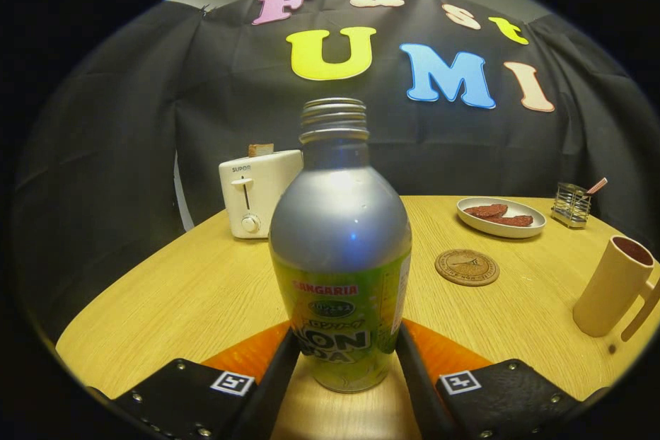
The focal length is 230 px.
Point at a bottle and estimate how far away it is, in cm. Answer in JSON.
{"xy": [340, 229], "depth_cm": 8.0}
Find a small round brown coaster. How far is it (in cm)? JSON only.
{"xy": [466, 267], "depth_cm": 26.9}
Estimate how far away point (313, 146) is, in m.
0.086
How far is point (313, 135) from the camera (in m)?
0.083
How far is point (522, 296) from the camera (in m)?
0.203
